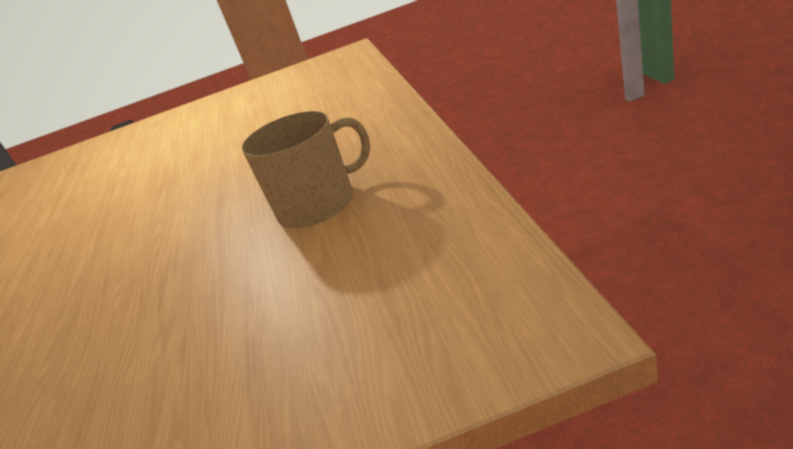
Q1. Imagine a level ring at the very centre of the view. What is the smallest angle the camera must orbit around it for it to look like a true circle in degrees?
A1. ~58 degrees

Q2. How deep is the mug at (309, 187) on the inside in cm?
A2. ~8.7 cm

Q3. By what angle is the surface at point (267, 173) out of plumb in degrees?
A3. ~2 degrees

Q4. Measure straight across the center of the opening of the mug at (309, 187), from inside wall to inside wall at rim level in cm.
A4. ~9.3 cm

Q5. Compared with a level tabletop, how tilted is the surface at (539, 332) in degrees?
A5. ~0 degrees

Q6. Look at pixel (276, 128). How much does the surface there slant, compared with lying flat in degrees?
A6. ~89 degrees

